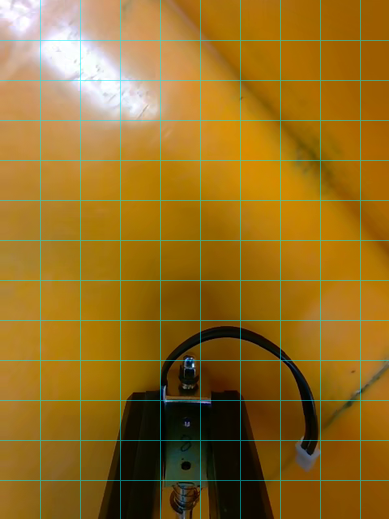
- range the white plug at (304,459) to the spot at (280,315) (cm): 6.0
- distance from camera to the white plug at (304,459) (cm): 11.9
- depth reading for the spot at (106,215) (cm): 9.2
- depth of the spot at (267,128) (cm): 9.3
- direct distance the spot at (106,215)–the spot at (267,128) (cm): 5.4
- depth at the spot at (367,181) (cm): 9.0
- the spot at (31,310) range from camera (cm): 9.4
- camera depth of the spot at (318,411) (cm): 11.8
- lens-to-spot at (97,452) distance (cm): 10.7
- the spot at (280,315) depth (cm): 10.7
